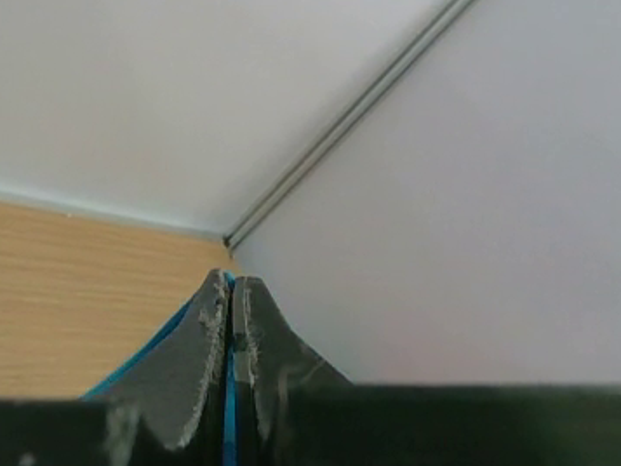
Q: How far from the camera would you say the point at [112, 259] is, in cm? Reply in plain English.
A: Seen from the camera, the point at [112, 259] lies at a depth of 102.0 cm.
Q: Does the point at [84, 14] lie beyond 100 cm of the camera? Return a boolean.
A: False
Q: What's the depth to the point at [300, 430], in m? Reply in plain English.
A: The point at [300, 430] lies at roughly 0.039 m from the camera.
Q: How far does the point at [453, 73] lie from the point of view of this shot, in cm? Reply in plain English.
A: From the lens, the point at [453, 73] is about 108.9 cm away.
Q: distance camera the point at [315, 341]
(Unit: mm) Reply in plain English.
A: From the viewpoint of this photo, the point at [315, 341] is 1173 mm away.
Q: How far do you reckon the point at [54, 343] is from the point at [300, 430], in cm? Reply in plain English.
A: From the point at [54, 343] to the point at [300, 430] it is 86.7 cm.
